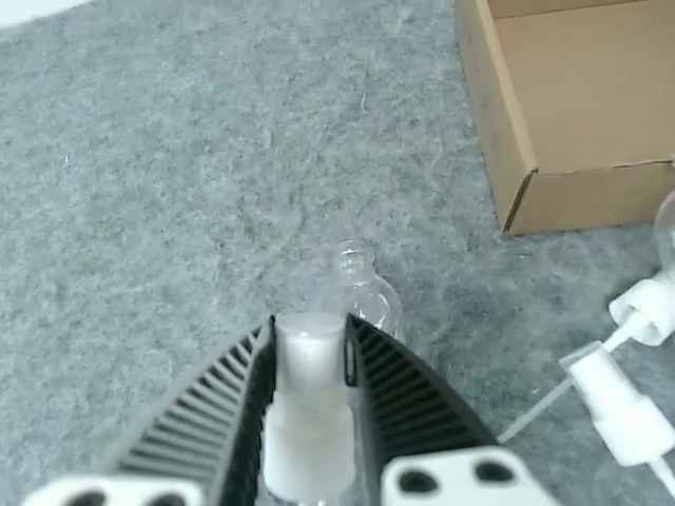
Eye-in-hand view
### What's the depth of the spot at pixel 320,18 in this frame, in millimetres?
~343 millimetres

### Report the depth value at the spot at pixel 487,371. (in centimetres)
~22.1 centimetres

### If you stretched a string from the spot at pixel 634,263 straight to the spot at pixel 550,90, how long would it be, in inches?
~5.0 inches

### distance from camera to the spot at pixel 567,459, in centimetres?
~20.0 centimetres

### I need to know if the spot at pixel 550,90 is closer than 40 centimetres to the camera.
Yes

